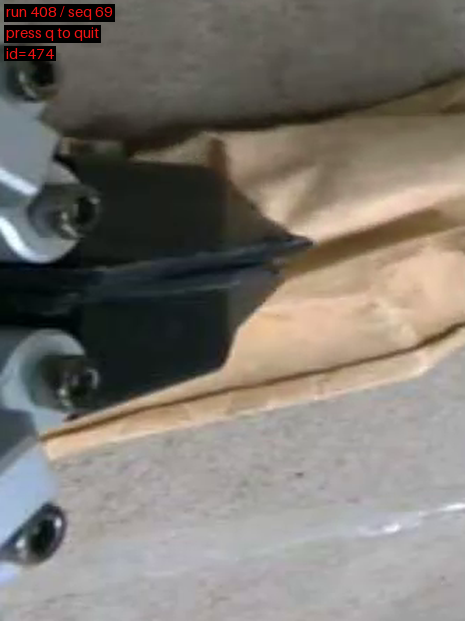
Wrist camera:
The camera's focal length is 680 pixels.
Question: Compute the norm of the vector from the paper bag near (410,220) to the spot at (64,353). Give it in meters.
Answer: 0.095

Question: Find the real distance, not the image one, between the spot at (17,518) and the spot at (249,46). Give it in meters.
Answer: 0.129

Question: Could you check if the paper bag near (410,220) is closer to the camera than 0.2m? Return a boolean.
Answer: true

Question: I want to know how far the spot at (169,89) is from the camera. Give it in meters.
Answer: 0.172

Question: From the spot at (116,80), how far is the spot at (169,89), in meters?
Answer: 0.011

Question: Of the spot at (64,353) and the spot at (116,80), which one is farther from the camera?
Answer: spot at (116,80)

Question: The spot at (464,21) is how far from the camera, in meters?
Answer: 0.184

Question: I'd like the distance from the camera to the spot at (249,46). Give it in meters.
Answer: 0.170

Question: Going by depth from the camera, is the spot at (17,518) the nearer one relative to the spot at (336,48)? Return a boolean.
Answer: true

